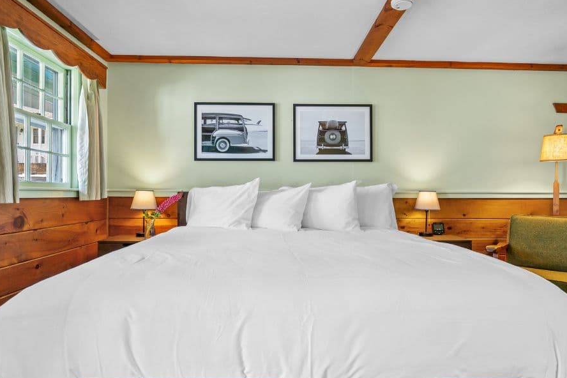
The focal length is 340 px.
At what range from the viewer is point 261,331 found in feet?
3.47

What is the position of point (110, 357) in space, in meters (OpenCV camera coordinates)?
(-0.54, 0.53, 1.05)

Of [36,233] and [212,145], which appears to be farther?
[212,145]

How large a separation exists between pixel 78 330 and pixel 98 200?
8.11 feet

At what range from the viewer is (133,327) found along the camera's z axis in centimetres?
106

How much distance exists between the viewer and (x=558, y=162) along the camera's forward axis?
341 cm

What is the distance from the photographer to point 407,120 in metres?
3.46

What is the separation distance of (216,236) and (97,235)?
5.55 ft

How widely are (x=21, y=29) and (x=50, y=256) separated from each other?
1.61 metres

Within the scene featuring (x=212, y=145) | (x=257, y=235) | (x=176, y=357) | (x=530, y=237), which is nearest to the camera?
(x=176, y=357)

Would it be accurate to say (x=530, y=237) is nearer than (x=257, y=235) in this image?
No

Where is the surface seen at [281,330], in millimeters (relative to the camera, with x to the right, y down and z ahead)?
(-4, 449, 1057)

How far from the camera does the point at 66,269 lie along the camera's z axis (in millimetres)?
2834

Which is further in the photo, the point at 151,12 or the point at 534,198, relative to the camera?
the point at 534,198

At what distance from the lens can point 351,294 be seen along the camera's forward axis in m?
1.12

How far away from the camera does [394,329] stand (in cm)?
107

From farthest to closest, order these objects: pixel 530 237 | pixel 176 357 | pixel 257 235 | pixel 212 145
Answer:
pixel 212 145 → pixel 530 237 → pixel 257 235 → pixel 176 357

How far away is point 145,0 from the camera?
2411 millimetres

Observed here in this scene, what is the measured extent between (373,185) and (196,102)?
1.94 metres

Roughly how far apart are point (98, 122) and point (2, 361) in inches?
99.5

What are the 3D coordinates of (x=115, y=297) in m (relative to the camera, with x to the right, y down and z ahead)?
(-0.55, 0.35, 1.10)

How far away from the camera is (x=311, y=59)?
339 centimetres

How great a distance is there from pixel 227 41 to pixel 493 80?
2717mm
